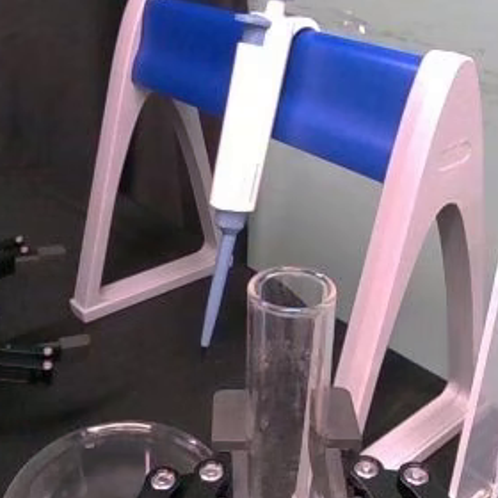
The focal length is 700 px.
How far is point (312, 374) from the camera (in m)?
0.142
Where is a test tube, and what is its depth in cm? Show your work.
Position in the image: (290, 361)
Edge pixels: (252, 410), (325, 412)
Size in the image = √((325 − 252)² + (412 − 410)²) = 73 px
Actual size ≈ 1.5 cm
Depth = focal length × actual size / size in the image = 700 × 1.5 / 73 = 14.4 cm
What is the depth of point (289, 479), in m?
0.146
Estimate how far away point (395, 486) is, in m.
0.137
